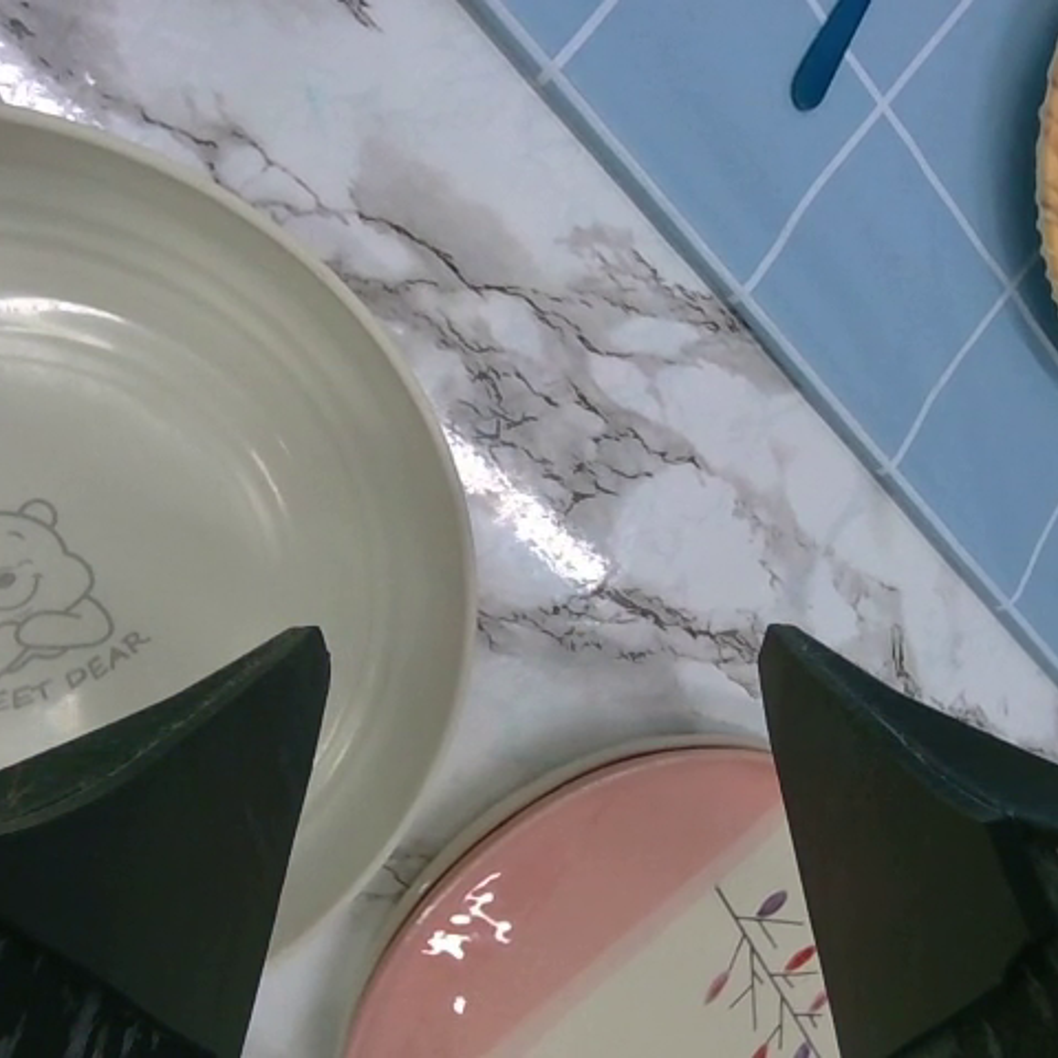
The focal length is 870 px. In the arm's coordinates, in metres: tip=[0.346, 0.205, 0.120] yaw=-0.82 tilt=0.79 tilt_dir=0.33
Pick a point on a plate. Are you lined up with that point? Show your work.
Plate: at (155, 452)
Spot straight below the gripper: (450, 578)
Offset right in the image ≈ -0.063 m
Offset up in the image ≈ 0.031 m
Image right, in the arm's axes = (cos(yaw), sin(yaw)) = (cos(-0.82), sin(-0.82)) = (0.682, -0.731)
Image up, in the arm's axes = (-sin(yaw), cos(yaw)) = (0.731, 0.682)
Move = offset right · image right + offset up · image up = -0.063 · (0.682, -0.731) + 0.031 · (0.731, 0.682) = (-0.020, 0.067) m
Goal = tip + move = (0.346, 0.205) + (-0.020, 0.067) = (0.326, 0.272) m
Length of the move = √((-0.020)² + 0.067²) = 0.070 m
Lined up (within 0.02 m)? 0.070 ≥ 0.02, so no
